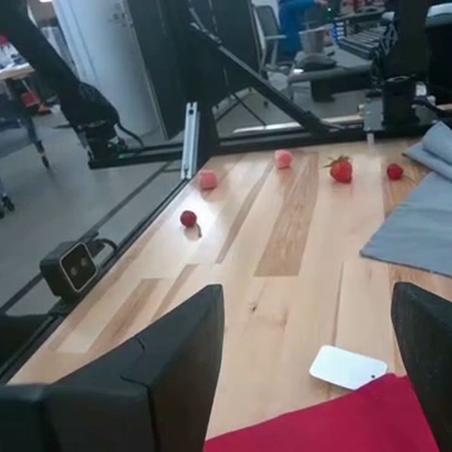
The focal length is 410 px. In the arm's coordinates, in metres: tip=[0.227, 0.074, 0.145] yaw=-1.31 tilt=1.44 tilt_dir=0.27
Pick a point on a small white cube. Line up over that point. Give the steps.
Small white cube: at (345, 368)
Spot straight below the gripper: below the image
Error right in the image ≈ 0.023 m
Error up in the image ≈ 0.121 m
Image right, in the arm's axes = (cos(yaw), sin(yaw)) = (cos(-1.31), sin(-1.31)) = (0.258, -0.966)
Image up, in the arm's axes = (-sin(yaw), cos(yaw)) = (0.966, 0.258)
Move = error right × image right + error up × image up = 0.023 × (0.258, -0.966) + 0.121 × (0.966, 0.258) = (0.123, 0.009) m
Target = tip + move = (0.227, 0.074) + (0.123, 0.009) = (0.350, 0.083) m
Length of the move = √(0.123² + 0.009²) = 0.123 m
Already lined up (within 0.02 m)? 0.123 ≥ 0.02, so no
